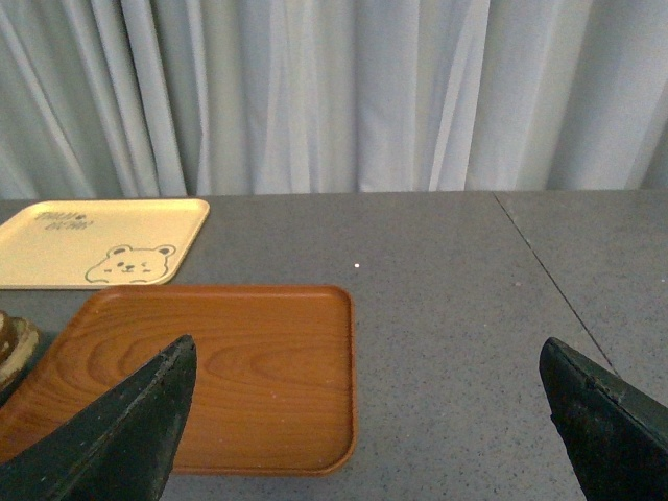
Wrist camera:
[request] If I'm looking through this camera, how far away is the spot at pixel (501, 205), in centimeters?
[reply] 68.7
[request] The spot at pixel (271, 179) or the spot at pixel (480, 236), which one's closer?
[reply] spot at pixel (480, 236)
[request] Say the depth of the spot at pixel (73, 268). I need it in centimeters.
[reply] 54.7
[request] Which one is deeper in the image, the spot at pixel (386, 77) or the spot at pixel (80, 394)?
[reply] spot at pixel (386, 77)
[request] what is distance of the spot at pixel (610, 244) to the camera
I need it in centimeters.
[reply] 57.9
